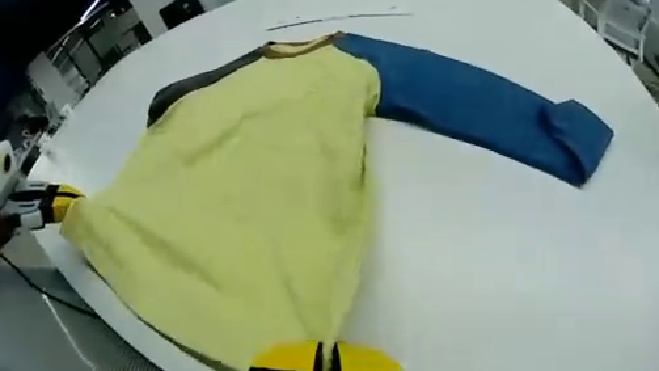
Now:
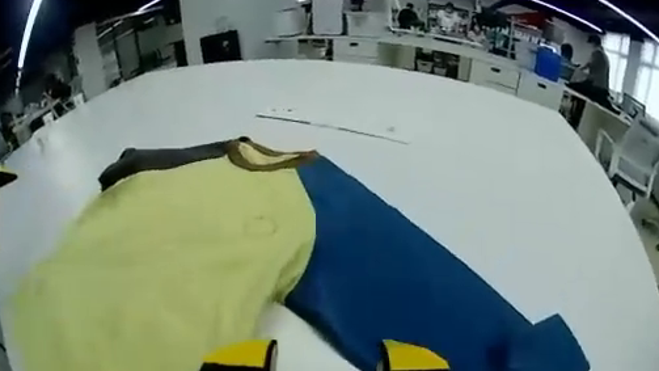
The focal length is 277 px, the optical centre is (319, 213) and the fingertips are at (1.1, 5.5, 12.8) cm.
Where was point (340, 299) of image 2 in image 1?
[421, 103]
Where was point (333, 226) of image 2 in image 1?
[386, 65]
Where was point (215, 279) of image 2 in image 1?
[306, 124]
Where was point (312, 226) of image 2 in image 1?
[369, 69]
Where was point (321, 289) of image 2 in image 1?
[401, 100]
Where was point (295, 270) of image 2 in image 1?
[373, 95]
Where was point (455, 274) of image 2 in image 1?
[490, 80]
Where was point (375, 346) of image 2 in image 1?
[464, 125]
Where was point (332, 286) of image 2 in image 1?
[408, 97]
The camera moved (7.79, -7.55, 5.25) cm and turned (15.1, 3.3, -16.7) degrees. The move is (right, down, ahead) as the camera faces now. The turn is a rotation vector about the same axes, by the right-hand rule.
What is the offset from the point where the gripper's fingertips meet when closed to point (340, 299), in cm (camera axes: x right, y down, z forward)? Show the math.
In image 1: (421, 103)
Lens distortion: too large to triangulate
Depth by eye ≈ 19.7 cm
Right of the camera ≈ 1.5 cm
Down from the camera ≈ 6.4 cm
From the fingertips = (right, down, depth) − fingertips = (1.5, 6.4, 19.7) − (1.1, 5.5, 12.8) = (0.4, 0.9, 6.9) cm
Would closing now pinch that exact spot? no
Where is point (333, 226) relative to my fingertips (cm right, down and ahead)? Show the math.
In image 1: (386, 65)
Lens distortion: too large to triangulate
Depth by eye ≈ 25.6 cm
Right of the camera = (x − centre x) × depth / focal length = (333 − 319) × 25.6 / 277 = 1.3 cm
Down from the camera = (y − centre y) × depth / focal length = (226 − 213) × 25.6 / 277 = 1.2 cm
From the fingertips = (right, down, depth) − fingertips = (1.3, 1.2, 25.6) − (1.1, 5.5, 12.8) = (0.2, -4.3, 12.8) cm
Would closing now pinch that exact spot? no
